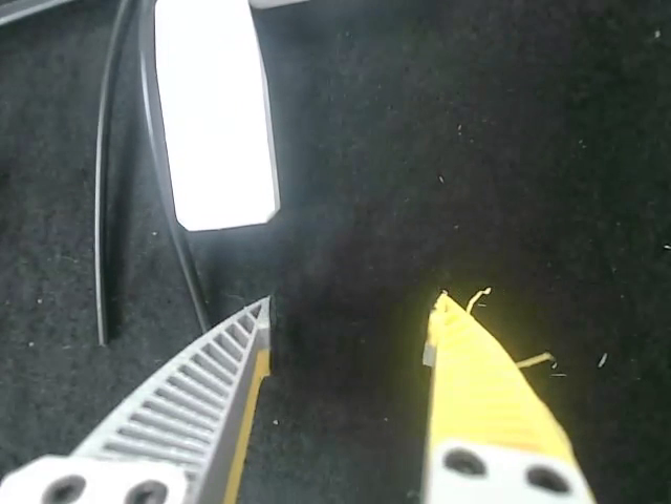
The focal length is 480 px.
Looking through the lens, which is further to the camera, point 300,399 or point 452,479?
point 300,399

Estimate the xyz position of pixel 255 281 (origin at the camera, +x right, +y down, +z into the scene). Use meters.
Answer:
(-0.019, 0.010, 0.132)

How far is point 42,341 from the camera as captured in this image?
0.439 feet

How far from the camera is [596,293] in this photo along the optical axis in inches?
5.23

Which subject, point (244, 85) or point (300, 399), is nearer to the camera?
point (244, 85)

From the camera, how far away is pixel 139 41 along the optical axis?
99 millimetres

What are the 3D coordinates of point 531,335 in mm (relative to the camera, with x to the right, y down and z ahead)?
(58, 25, 134)

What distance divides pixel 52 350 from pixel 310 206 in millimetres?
83

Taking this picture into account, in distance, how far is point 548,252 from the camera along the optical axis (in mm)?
132

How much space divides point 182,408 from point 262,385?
1.77 inches

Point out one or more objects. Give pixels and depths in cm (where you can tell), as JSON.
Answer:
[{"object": "white block", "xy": [215, 117], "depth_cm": 9.9}, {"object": "black cord", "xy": [103, 210]}]

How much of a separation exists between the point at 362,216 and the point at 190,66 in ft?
0.19

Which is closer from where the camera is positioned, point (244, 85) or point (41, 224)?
point (244, 85)

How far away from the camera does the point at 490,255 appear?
13.2 centimetres

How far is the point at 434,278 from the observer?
132 mm

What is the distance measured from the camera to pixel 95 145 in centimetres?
12.9

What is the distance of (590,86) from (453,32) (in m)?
0.04

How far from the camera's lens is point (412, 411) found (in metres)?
0.14
